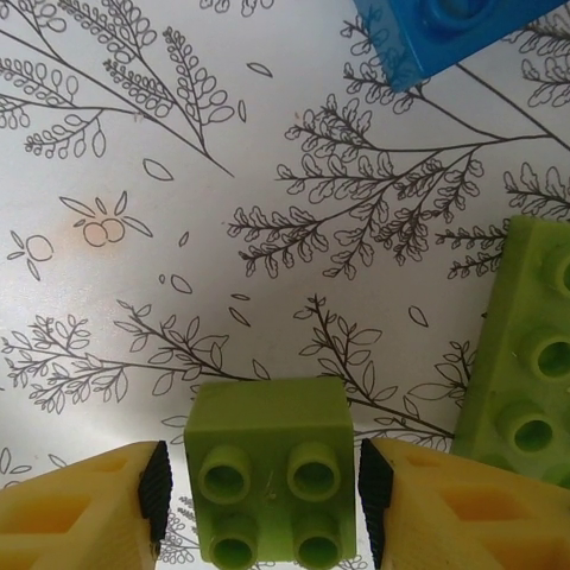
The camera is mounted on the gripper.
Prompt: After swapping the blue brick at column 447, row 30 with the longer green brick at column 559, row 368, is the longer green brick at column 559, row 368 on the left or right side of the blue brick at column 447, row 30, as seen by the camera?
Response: Left

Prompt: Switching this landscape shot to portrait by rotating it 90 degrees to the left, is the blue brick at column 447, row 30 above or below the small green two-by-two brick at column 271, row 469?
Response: Above

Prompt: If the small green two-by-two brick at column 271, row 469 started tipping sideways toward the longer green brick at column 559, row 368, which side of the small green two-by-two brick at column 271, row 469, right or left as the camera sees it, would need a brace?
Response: Right

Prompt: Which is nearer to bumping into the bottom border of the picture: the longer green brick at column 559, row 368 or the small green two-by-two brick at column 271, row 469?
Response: The small green two-by-two brick

